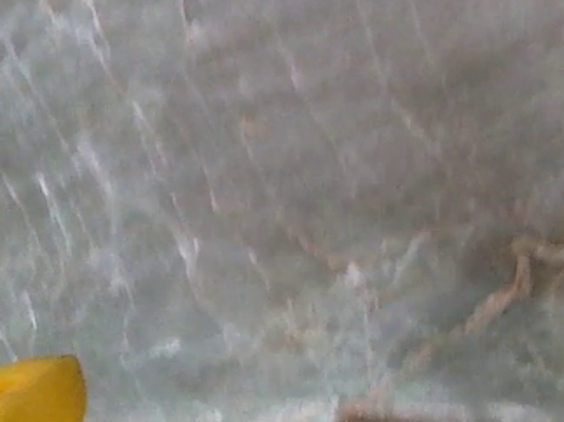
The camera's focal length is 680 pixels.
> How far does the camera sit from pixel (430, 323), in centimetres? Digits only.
13.6
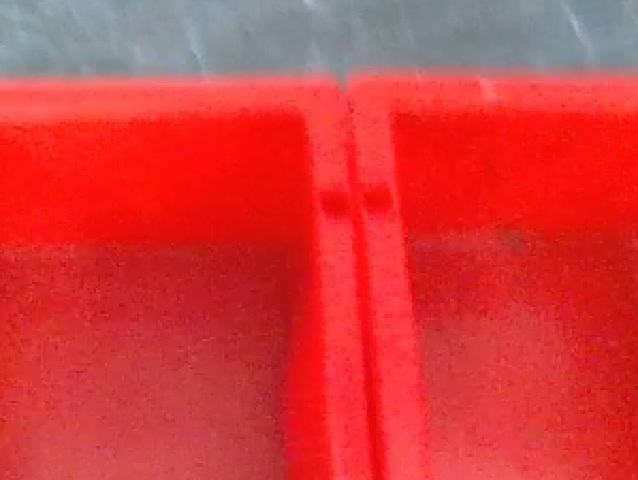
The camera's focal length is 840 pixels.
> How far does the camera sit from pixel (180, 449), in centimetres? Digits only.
24.4
